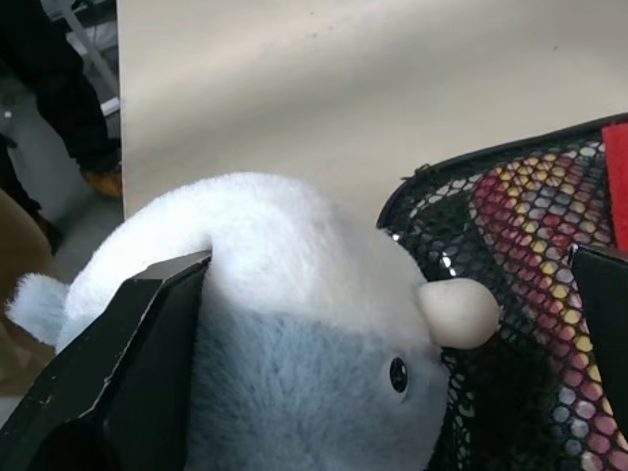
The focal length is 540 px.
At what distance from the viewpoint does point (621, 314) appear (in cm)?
8.3

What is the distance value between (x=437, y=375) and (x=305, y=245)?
3.7cm

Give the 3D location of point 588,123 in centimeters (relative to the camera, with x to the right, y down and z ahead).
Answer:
(8.0, -3.2, 15.1)

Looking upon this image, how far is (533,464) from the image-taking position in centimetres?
10.3

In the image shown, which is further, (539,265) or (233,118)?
(233,118)

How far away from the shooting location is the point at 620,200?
13.2 cm

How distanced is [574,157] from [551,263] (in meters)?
0.037

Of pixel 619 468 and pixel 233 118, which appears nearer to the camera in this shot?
pixel 619 468

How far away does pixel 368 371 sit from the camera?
0.302 feet

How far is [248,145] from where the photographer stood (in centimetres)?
23.7

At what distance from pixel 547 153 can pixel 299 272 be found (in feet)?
0.307

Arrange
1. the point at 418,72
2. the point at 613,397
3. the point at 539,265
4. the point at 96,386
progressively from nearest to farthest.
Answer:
the point at 96,386
the point at 613,397
the point at 539,265
the point at 418,72

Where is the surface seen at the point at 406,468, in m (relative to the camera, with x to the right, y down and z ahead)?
(0.017, 0.042, 0.098)

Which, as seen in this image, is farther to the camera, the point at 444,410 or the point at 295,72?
the point at 295,72

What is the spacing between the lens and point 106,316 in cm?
7.3

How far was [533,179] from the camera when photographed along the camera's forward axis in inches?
5.73

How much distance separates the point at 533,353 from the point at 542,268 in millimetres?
23

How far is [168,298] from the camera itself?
2.99 inches

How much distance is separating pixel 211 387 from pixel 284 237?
0.029 m

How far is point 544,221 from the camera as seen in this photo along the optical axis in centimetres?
13.6

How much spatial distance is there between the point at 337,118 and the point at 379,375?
15.6 centimetres

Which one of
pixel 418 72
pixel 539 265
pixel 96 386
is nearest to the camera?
pixel 96 386

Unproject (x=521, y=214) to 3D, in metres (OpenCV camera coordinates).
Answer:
(0.055, -0.006, 0.140)
